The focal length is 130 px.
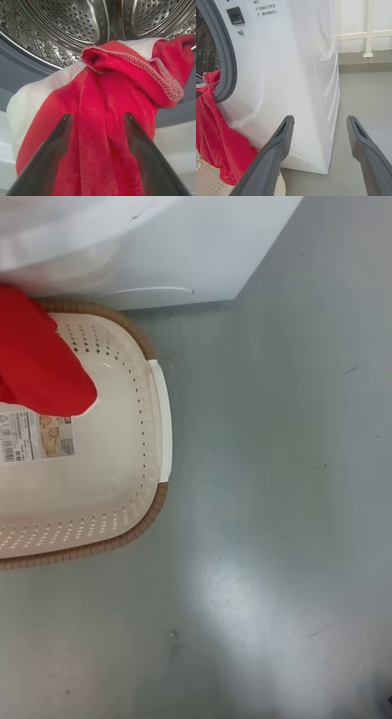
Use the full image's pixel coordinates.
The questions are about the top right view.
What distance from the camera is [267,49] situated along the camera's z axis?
0.690 feet

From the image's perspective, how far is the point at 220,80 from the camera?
0.312m

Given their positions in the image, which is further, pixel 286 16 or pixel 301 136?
pixel 301 136

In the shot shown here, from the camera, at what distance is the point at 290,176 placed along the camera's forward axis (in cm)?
45.3

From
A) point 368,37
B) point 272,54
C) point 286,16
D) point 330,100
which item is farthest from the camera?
point 368,37

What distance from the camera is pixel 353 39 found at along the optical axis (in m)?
0.969

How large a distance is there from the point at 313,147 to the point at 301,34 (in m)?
0.251

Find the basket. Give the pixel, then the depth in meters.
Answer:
[196,177], 0.428 meters

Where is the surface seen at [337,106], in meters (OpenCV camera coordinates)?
(0.211, 0.042, 0.623)

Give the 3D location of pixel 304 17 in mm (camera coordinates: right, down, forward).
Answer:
(16, -119, 205)

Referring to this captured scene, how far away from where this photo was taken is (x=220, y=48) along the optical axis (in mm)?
260

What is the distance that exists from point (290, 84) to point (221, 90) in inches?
7.28

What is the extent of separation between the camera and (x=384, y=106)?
1.979ft

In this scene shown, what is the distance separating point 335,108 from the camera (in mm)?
527

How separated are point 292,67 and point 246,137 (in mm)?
278

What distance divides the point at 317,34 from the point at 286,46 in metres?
0.109

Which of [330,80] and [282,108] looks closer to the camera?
[282,108]

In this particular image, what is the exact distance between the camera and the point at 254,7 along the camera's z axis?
7.18 inches

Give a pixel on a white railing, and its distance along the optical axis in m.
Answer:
(368, 32), 0.902 m

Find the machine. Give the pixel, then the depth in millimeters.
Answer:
(294, 82), 227 millimeters
